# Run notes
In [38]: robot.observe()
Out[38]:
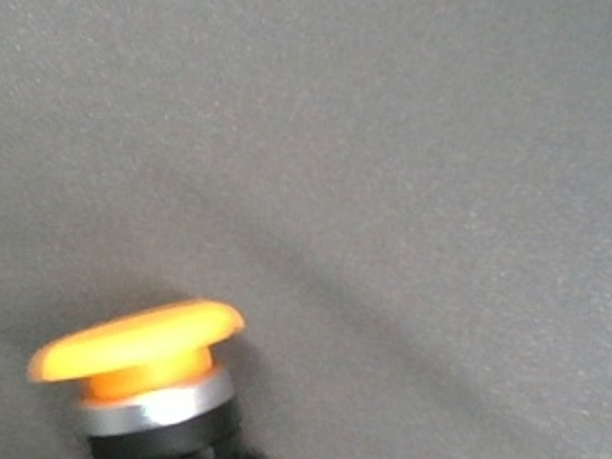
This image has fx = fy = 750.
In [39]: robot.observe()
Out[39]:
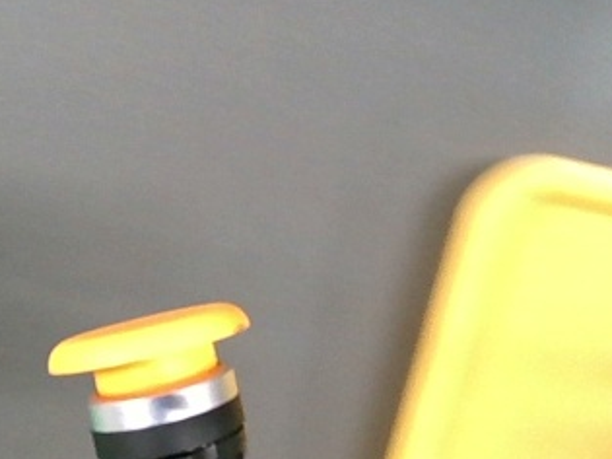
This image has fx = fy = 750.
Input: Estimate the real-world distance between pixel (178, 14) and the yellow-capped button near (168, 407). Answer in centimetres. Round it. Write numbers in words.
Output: Twenty-eight centimetres
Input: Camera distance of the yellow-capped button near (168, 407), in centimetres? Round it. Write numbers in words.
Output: Thirteen centimetres
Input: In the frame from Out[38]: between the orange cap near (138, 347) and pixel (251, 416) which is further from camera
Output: Pixel (251, 416)
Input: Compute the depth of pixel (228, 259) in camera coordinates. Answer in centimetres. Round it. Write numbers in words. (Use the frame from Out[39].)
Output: Forty centimetres
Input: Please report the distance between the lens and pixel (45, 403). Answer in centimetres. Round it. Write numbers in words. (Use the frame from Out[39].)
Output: Forty-one centimetres
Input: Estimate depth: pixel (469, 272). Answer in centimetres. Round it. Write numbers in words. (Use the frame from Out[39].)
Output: Thirty-seven centimetres
